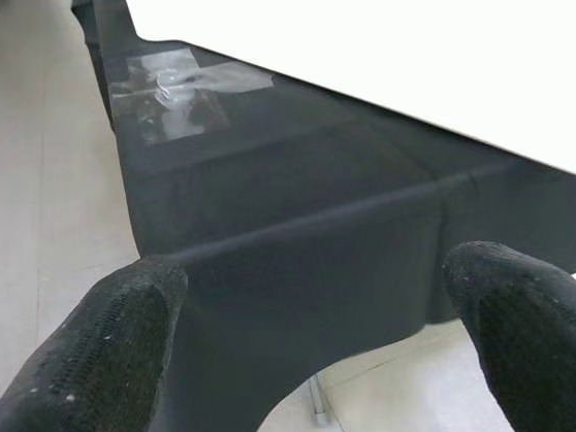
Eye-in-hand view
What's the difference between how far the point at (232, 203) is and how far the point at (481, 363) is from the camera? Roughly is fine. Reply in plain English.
6 in.

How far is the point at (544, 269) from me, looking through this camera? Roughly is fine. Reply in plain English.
Around 3 in.

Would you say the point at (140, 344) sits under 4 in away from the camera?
yes

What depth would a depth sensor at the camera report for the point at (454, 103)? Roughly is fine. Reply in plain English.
It's roughly 11 in from the lens.

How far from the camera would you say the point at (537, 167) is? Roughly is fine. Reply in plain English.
It's about 9 in away.

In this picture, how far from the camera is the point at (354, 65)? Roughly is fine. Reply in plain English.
Looks like 12 in.

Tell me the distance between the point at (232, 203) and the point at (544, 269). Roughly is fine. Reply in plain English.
7 in

